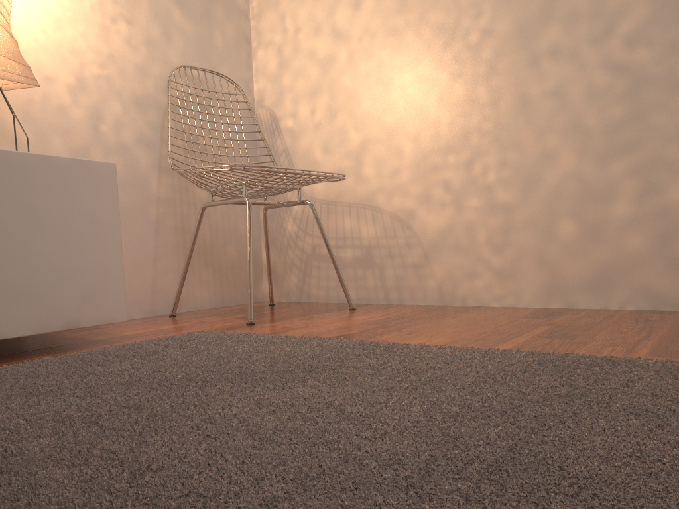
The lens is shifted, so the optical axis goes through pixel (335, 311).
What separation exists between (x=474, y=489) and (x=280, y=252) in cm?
211

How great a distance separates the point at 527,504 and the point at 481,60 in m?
1.82

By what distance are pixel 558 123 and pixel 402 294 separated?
2.55ft

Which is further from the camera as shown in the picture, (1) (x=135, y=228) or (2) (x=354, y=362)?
(1) (x=135, y=228)

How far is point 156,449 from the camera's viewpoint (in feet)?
1.89

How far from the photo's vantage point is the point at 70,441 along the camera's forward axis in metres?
0.60

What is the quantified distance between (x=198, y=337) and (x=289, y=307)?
0.88m

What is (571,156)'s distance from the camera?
1.81m

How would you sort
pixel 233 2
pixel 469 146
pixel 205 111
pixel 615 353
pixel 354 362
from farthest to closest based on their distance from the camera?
pixel 233 2
pixel 205 111
pixel 469 146
pixel 615 353
pixel 354 362

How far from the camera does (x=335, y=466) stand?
19.8 inches

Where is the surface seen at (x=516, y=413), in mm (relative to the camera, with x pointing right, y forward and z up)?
(203, 654, -114)

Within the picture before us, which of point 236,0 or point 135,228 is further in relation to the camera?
point 236,0

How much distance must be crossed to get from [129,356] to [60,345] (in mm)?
423

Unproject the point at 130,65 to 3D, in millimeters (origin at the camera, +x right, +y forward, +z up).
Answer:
(-690, 1979, 830)

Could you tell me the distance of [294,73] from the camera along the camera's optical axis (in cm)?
236

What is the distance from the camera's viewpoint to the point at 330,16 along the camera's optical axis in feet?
7.33

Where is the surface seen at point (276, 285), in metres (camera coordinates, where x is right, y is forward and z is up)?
(-0.25, 2.53, 0.11)

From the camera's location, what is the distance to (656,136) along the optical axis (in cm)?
167

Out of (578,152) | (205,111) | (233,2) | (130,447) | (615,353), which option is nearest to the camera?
(130,447)

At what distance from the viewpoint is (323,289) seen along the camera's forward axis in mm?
2391

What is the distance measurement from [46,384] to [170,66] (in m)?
1.59

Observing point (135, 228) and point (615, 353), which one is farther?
point (135, 228)

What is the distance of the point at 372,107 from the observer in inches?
85.6
